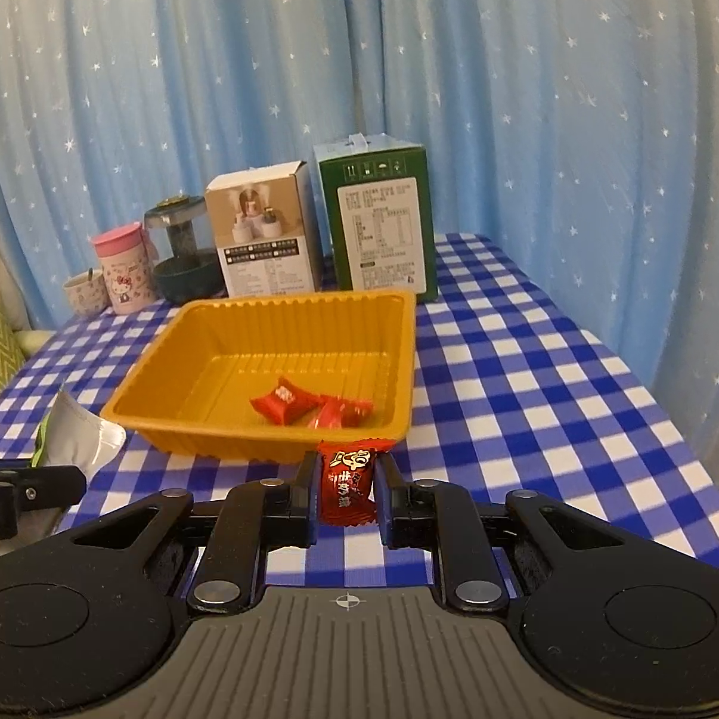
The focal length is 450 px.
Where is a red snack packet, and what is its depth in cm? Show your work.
Pixel: (283, 405)
Edges: (265, 417), (302, 388)
Size in the image = √((302 - 265)² + (417 - 388)²) = 47 px
Real size ≈ 4.5 cm
Depth = focal length · real size / size in the image = 450 · 4.5 / 47 = 43.1 cm
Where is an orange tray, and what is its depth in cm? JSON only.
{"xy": [220, 354], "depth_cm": 52.5}
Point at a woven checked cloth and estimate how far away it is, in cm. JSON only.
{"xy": [521, 400], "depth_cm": 40.0}
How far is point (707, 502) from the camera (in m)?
0.253
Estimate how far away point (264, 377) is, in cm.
48.5
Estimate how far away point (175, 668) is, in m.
0.041
